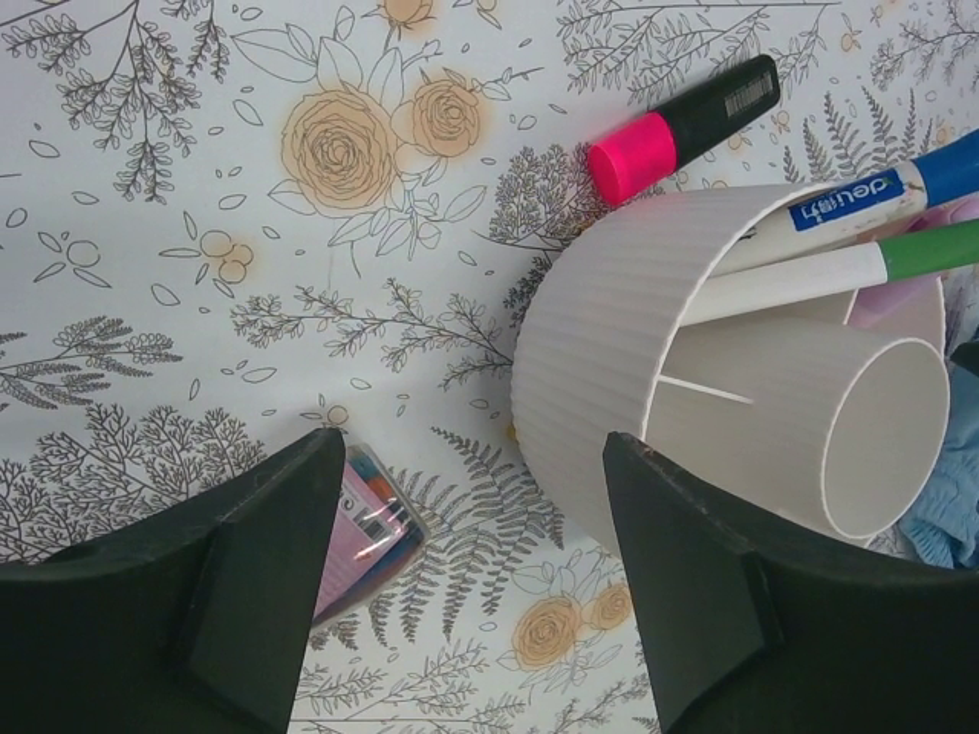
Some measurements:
- Which is nearest the camera out of the pink-and-black highlighter at (681,130) and the blue-capped white marker at (855,196)? Format: JSON
- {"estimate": "blue-capped white marker"}
- Would a ruler show the pink-and-black highlighter at (681,130) as wider than 5.4 cm? Format: JSON
- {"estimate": false}
- What's the z-distance of the green-capped marker at (863,262) from the camera (centimetres)? Format: JSON
- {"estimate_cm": 16.9}
